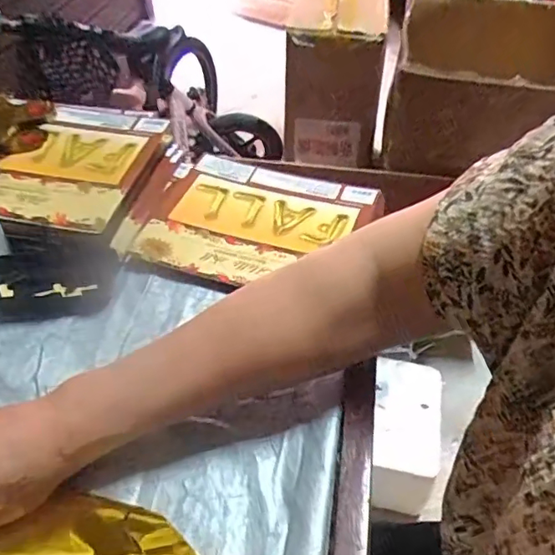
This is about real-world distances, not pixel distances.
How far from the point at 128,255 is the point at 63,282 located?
0.059 metres

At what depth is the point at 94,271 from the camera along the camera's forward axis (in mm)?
465

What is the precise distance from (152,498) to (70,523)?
50 mm

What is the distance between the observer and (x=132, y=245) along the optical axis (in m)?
0.481

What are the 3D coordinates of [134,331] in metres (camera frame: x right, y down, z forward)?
(-0.114, 0.043, 0.431)

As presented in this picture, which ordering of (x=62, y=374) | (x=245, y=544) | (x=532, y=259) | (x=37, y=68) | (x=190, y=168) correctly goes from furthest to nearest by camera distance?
(x=37, y=68), (x=190, y=168), (x=62, y=374), (x=245, y=544), (x=532, y=259)

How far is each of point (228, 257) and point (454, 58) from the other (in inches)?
50.57

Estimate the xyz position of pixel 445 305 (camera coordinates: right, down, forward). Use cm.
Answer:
(9.6, 1.6, 30.6)

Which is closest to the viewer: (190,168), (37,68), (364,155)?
(190,168)

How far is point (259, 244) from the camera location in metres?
0.485

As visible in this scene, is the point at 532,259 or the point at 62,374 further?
the point at 62,374

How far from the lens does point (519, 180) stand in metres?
0.269

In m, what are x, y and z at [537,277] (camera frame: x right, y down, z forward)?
(0.130, 0.000, 0.269)

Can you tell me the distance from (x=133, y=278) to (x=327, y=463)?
23.5cm

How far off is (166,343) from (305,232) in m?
0.203

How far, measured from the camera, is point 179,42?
1686 millimetres

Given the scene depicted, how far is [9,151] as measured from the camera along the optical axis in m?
0.527

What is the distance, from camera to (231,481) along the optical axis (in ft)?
1.126

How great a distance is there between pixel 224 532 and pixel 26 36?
935mm

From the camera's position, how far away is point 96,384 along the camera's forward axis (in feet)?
1.109

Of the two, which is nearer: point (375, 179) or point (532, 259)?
point (532, 259)

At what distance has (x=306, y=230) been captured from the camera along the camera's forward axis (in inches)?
19.63

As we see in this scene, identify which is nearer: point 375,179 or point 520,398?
point 520,398
